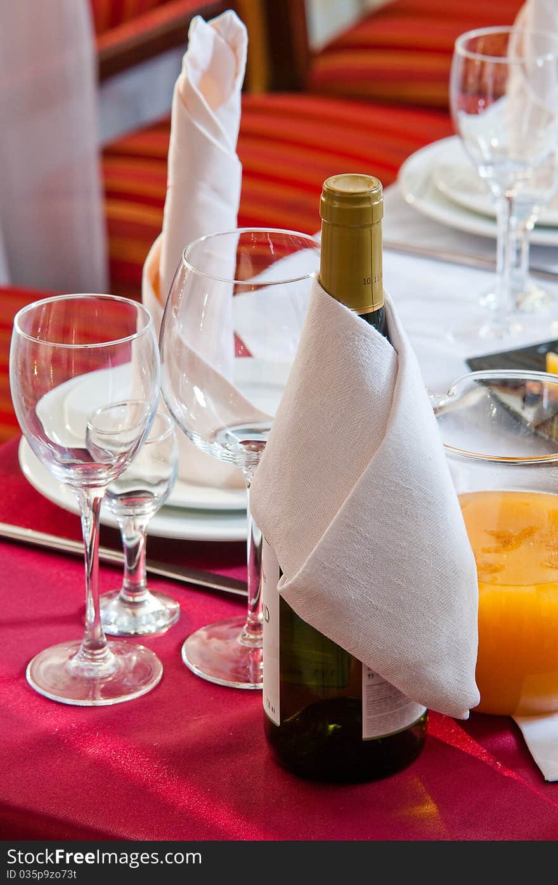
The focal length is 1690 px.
Input: What's the camera's distance to the empty wine glass at <233, 387>?
Output: 83.4 centimeters.
Input: Would you say pixel <379, 494> or pixel <231, 387> is farther from the camera?
Output: Pixel <231, 387>.
Input: Which is closer to where the photo was taken from, pixel <361, 485> or pixel <209, 660>?
Output: Pixel <361, 485>.
Input: Tell me the distance from the viewpoint to the wine bottle at <297, 656>.
Output: 77.6 centimeters.
